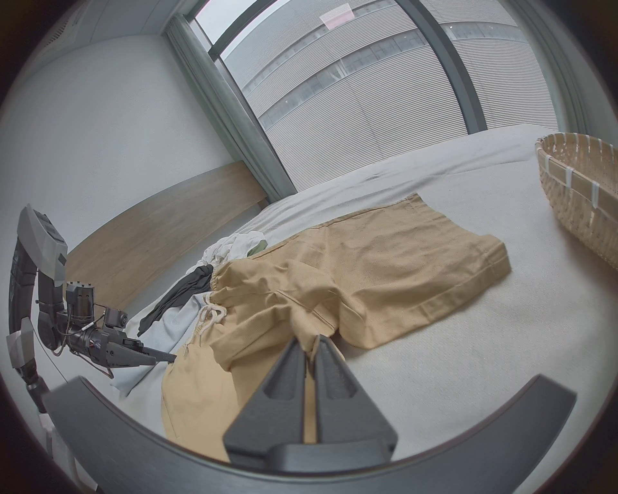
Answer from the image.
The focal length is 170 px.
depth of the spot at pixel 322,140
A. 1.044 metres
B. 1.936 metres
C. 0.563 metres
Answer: A. 1.044 metres
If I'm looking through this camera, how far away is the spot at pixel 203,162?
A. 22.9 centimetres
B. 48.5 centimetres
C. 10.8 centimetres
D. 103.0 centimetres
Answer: D. 103.0 centimetres
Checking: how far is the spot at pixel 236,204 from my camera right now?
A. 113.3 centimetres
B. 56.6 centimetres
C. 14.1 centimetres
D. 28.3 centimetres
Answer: A. 113.3 centimetres
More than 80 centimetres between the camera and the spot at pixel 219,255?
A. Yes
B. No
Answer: B. No
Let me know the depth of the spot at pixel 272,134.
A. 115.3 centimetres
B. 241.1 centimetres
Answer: A. 115.3 centimetres
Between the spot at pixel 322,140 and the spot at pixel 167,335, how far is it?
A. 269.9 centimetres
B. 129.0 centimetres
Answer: B. 129.0 centimetres
